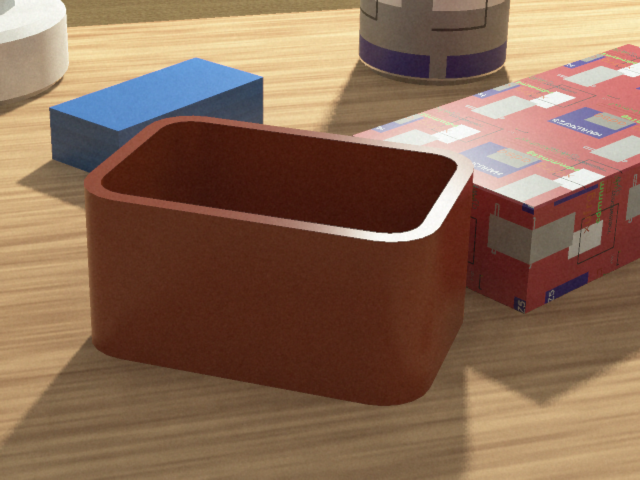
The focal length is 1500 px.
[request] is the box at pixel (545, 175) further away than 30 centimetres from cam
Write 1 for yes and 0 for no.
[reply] 1
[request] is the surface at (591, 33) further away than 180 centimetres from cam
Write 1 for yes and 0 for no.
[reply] 0
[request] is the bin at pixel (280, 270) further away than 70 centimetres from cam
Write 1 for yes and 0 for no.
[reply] 0
